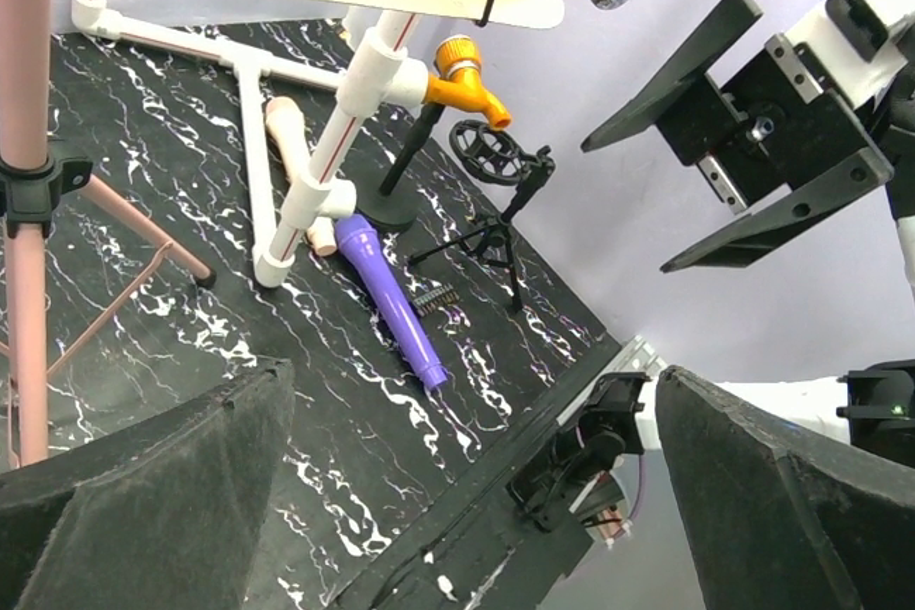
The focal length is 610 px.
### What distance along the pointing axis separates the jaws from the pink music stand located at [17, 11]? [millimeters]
159 mm

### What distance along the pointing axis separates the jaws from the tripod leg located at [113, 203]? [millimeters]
211 mm

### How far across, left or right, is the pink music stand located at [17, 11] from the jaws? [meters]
0.182 m to the left

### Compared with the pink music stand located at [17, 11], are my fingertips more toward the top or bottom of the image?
bottom

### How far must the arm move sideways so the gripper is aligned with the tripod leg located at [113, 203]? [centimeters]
23.3 cm to the left

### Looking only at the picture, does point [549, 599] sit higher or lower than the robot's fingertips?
lower

